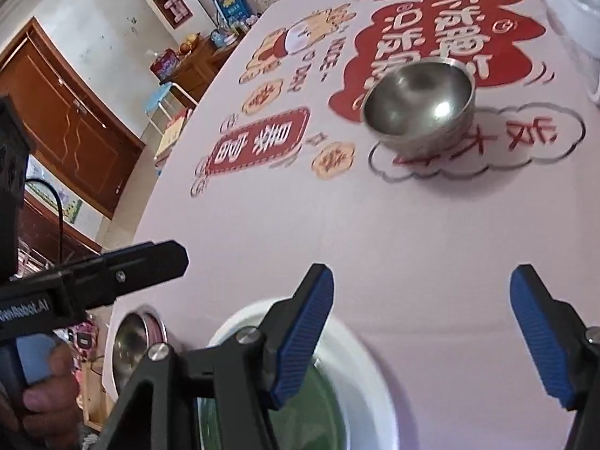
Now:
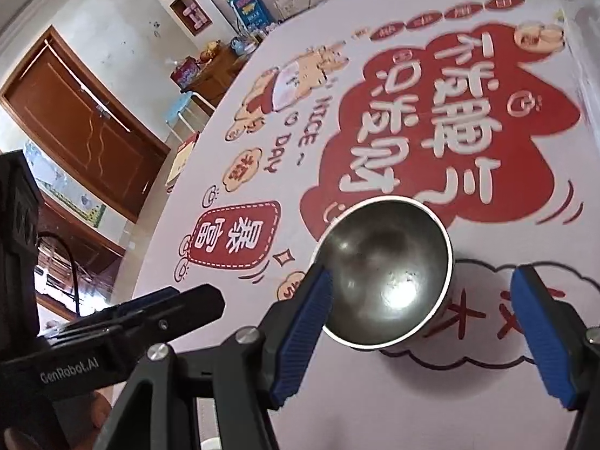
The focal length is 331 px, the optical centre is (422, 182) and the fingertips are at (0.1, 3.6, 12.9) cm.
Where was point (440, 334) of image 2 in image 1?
[464, 155]
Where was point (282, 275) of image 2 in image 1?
[317, 151]
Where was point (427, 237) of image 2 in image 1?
[454, 75]
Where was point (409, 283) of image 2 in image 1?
[443, 103]
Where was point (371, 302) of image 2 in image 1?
[412, 124]
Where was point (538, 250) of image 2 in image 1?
[527, 98]
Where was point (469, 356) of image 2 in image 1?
[489, 163]
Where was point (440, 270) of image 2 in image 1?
[466, 89]
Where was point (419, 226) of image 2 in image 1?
[447, 70]
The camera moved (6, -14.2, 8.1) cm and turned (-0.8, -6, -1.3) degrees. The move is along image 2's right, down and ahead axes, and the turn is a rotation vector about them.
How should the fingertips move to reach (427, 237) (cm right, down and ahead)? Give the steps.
Match in image 1: (454, 75)
Lens distortion: small
With the camera's turn undone = (454, 75) rotated by (0.8, 6, 1.3) degrees = (492, 69)
Shift in y = 69 − 237 = -168 px
Pixels from centre = 69 − 182 = -113 px
Depth = (focal length × move down − pixels from centre × move ahead) / shift = (331 × (-14.2) − (-113) × 8.1) / (-168) = (-4700.2 − (-915.3)) / (-168) = -3784.9 / (-168) = 22.5 cm
Right of the camera = (x − centre x) × depth / focal length = (427 − 422) × 22.5 / 331 = 0.3 cm
Down from the camera = (y − centre y) × depth / focal length = (237 − 182) × 22.5 / 331 = 3.7 cm
Offset = (right, down, depth) − fingertips = (0.3, 3.7, 22.5) − (0.1, 3.6, 12.9) = (0.2, 0.1, 9.6) cm
Between the fingers? no
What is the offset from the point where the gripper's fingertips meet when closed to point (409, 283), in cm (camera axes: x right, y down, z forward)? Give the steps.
Match in image 1: (443, 103)
Lens distortion: small
With the camera's turn undone = (443, 103) rotated by (0.8, 6, 1.3) degrees = (480, 98)
Shift in y = 98 − 283 = -185 px
Pixels from centre = 98 − 182 = -84 px
Depth = (focal length × move down − pixels from centre × move ahead) / shift = (331 × (-14.2) − (-84) × 8.1) / (-185) = (-4700.2 − (-680.4)) / (-185) = -4019.8 / (-185) = 21.7 cm
Right of the camera ≈ -0.9 cm
Down from the camera ≈ 6.9 cm
Offset = (right, down, depth) − fingertips = (-0.9, 6.9, 21.7) − (0.1, 3.6, 12.9) = (-1.0, 3.3, 8.8) cm
Between the fingers? no
